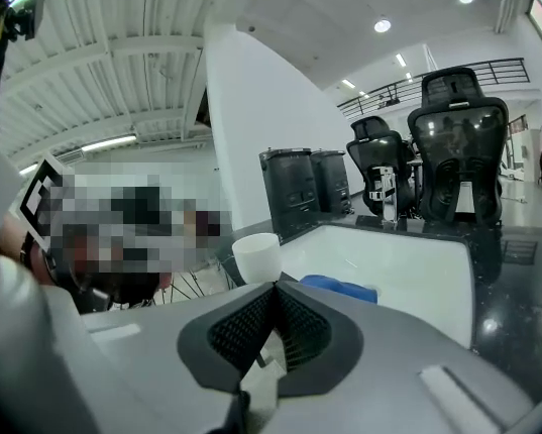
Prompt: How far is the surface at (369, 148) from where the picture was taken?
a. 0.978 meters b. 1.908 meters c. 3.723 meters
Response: a. 0.978 meters

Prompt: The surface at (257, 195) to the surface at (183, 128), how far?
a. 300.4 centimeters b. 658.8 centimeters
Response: a. 300.4 centimeters

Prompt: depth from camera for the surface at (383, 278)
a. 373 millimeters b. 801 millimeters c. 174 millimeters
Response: a. 373 millimeters

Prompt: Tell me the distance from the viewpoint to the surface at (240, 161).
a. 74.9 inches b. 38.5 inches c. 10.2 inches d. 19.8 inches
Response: b. 38.5 inches

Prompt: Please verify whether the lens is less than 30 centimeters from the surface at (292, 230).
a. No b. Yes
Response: a. No

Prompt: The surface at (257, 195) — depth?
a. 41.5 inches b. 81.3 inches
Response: a. 41.5 inches

